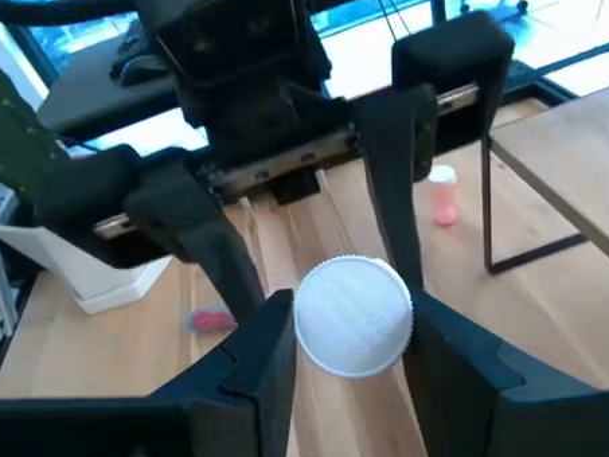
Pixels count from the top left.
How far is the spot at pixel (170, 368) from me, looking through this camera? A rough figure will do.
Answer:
41 cm.
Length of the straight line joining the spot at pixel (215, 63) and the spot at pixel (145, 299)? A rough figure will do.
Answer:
39 cm.
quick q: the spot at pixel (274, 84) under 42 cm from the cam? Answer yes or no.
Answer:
Yes.
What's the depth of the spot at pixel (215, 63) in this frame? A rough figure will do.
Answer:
16 cm.
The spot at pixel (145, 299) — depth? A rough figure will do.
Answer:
50 cm.
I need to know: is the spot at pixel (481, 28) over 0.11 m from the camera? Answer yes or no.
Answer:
Yes.
